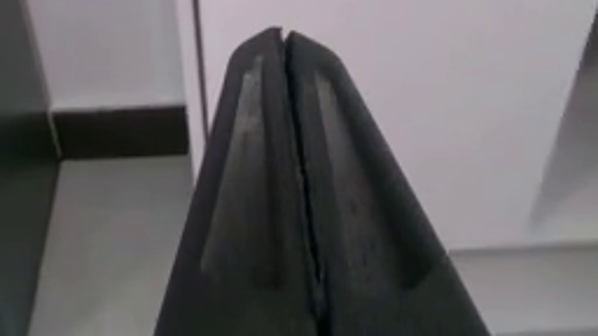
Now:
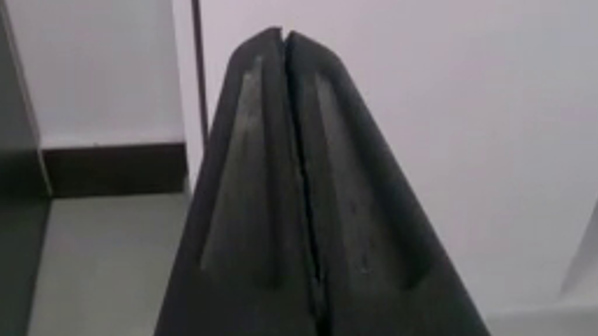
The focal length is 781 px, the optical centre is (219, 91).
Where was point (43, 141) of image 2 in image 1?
[53, 104]
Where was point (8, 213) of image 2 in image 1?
[21, 171]
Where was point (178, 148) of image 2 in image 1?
[180, 111]
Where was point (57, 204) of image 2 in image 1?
[66, 164]
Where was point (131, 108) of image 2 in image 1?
[137, 71]
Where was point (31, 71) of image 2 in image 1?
[43, 35]
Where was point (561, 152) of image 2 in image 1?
[523, 87]
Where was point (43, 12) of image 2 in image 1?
out of view
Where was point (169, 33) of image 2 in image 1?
out of view
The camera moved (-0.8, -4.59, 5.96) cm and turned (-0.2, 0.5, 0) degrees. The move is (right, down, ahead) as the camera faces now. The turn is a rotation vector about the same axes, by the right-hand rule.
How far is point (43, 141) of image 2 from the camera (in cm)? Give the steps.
Same point in image 1: (53, 104)
Lens distortion: small
Without the rotation = (53, 104) rotated by (0.2, -0.5, 0) degrees = (46, 101)
Parallax in y = 101 - 141 = -40 px
Pixels from centre = 101 - 91 = 10 px
Depth = (focal length * move down - pixels from centre * move ahead) / parallax = (781 * (-4.59) - 10 * 5.96) / (-40) = (-3584.79 - 59.6) / (-40) = -3644.39 / (-40) = 91.1 cm
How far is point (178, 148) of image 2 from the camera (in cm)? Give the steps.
Same point in image 1: (180, 111)
Lens distortion: small
Without the rotation = (180, 111) rotated by (0.2, -0.5, 0) degrees = (173, 108)
Parallax in y = 108 - 148 = -40 px
Pixels from centre = 108 - 91 = 17 px
Depth = (focal length * move down - pixels from centre * move ahead) / parallax = (781 * (-4.59) - 17 * 5.96) / (-40) = (-3584.79 - 101.32) / (-40) = -3686.11 / (-40) = 92.2 cm
